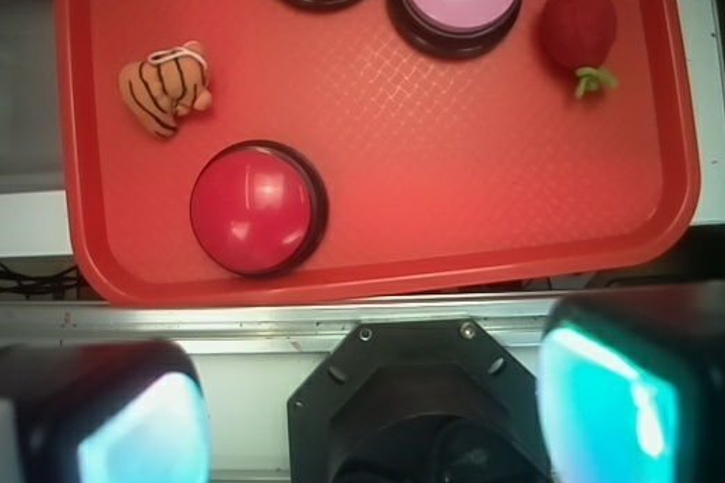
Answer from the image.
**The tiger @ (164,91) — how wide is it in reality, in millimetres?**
54 mm.

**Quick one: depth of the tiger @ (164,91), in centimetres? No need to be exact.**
27 cm.

